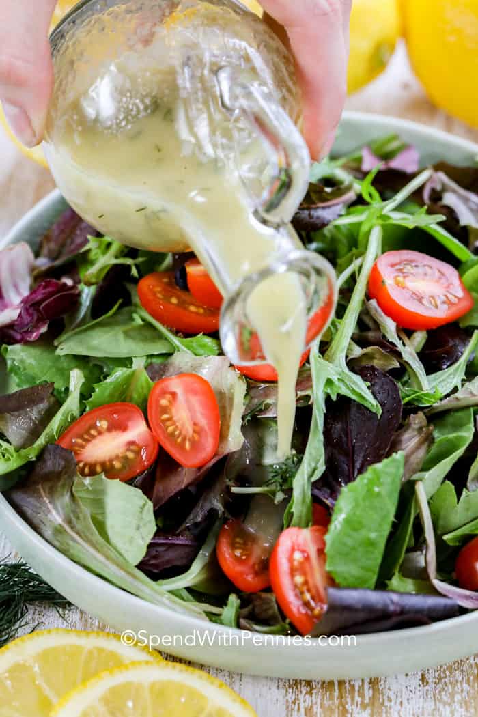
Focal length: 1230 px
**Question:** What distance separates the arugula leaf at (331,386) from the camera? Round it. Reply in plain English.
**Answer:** About 36cm.

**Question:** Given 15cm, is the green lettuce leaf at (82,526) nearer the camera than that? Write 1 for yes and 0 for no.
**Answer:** 0

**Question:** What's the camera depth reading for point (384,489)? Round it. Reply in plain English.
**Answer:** Its depth is about 33cm.

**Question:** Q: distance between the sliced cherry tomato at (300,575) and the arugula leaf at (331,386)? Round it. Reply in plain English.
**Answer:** About 6cm.

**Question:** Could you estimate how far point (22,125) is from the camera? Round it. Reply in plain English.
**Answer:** Point (22,125) sits about 34cm away.

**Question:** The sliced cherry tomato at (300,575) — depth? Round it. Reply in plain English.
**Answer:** 33cm from the camera.

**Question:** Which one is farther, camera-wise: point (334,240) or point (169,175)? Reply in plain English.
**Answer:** That would be point (334,240).

